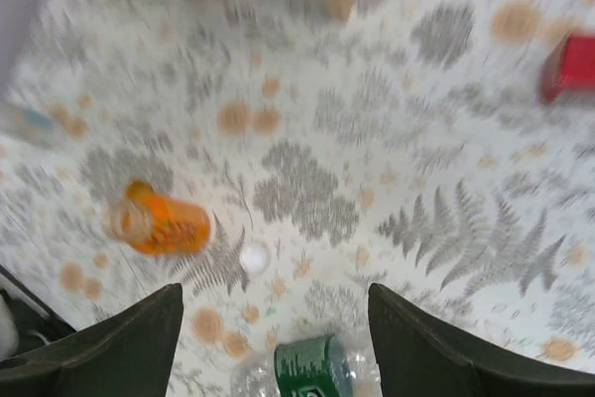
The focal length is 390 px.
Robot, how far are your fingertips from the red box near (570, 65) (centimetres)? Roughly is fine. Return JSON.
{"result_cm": 31}
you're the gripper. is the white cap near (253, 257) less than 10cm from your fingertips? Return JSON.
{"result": false}
